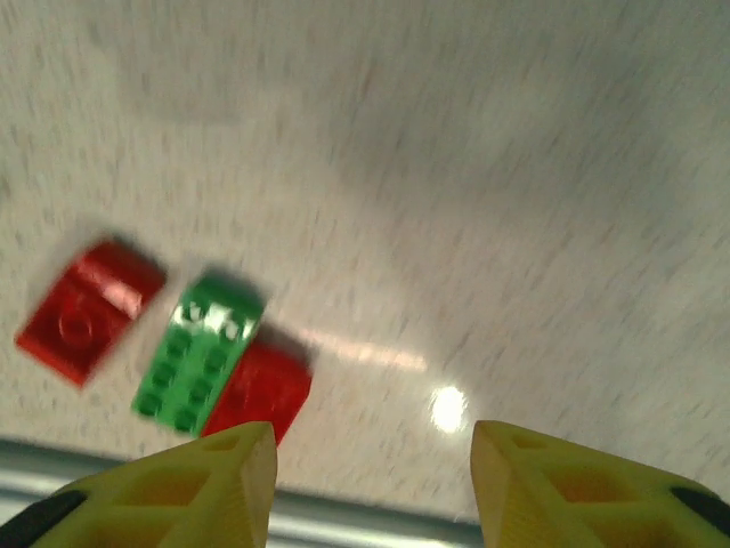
The left-right offset of the green lego at (195, 348) with respect to the end effector is 72 millimetres to the left.
The gap from the gripper tips to the red lego at (272, 397) is around 109 millimetres.
Measured at the fingertips, my distance to the grey rail is 162 millimetres.
